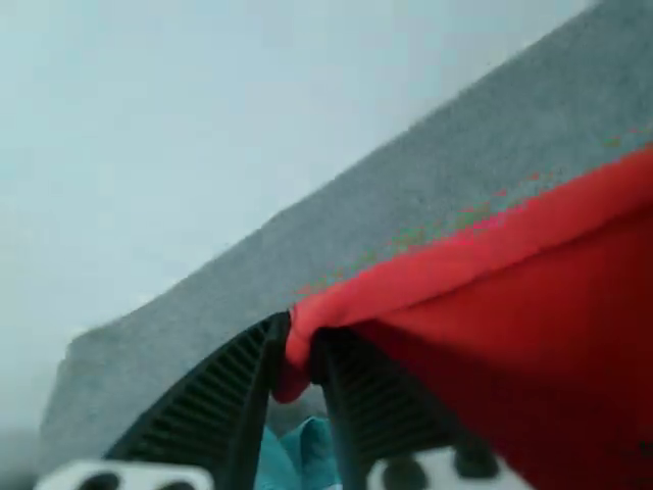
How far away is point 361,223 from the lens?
48.2 cm

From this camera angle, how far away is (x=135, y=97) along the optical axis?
428mm

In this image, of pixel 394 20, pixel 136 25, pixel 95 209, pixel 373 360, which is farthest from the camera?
pixel 95 209

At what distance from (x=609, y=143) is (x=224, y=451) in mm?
407

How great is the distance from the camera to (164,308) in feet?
1.821

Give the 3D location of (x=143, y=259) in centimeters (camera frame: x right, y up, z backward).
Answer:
(-21.1, -1.5, -53.6)

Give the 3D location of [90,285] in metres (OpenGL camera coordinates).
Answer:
(-0.276, -0.046, -0.544)

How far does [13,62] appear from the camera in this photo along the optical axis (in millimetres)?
401

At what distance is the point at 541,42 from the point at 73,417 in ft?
2.180

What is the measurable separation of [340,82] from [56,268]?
0.374 meters

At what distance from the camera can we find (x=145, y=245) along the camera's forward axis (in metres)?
0.525

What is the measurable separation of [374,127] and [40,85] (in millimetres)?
318

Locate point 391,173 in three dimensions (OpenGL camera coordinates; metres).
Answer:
(0.072, 0.080, -0.499)

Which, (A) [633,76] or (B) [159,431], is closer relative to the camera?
(B) [159,431]

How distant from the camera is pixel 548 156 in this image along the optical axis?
0.403 m

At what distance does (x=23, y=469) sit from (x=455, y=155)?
813mm

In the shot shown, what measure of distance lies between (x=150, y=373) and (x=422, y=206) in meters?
0.342

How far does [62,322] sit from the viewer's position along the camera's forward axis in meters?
0.568

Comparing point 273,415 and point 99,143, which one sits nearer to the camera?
point 273,415

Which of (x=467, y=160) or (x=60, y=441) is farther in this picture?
(x=60, y=441)

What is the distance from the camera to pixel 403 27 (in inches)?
17.32

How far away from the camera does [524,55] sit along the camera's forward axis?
19.00 inches

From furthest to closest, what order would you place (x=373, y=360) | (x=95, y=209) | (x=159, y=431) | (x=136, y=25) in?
(x=95, y=209), (x=136, y=25), (x=373, y=360), (x=159, y=431)
